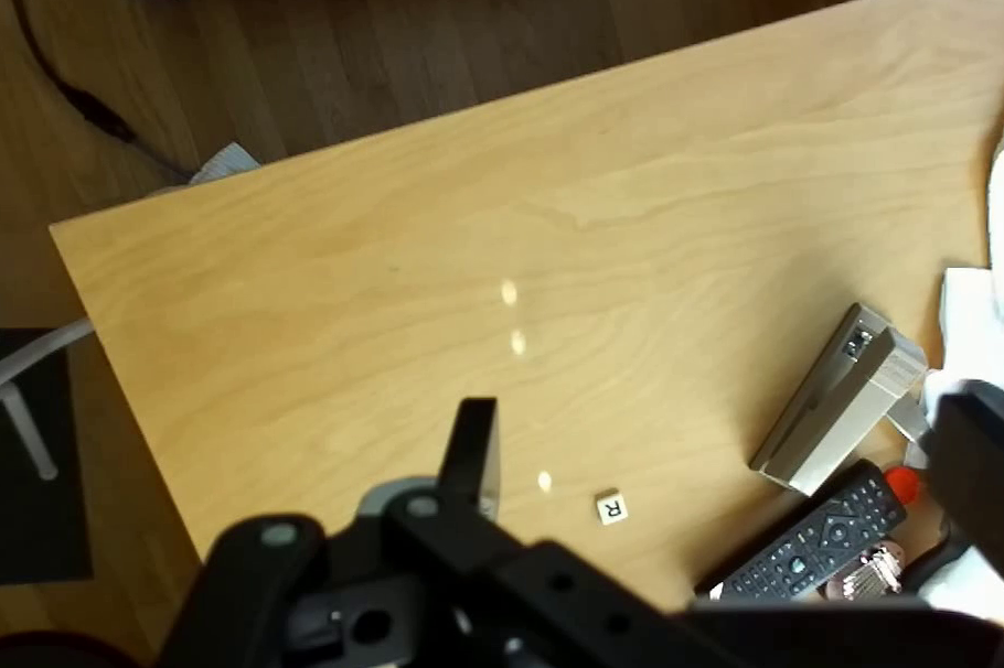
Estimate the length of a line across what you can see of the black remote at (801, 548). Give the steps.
True span: about 5.3 cm
Edge pixels: (780, 521), (826, 580)
Span in the image = sqrt((826 - 780)^2 + (580 - 521)^2) = 75 px
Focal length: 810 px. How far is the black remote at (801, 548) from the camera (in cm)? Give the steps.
Distance = focal length * true span / span in the image = 810 * 5.3 / 75 = 57.2 cm
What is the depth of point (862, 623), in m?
0.094
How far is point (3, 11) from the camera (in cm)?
108.1
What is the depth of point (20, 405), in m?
0.977
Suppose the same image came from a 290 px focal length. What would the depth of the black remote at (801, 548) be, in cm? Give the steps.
Distance = focal length * true span / span in the image = 290 * 5.3 / 75 = 20.5 cm
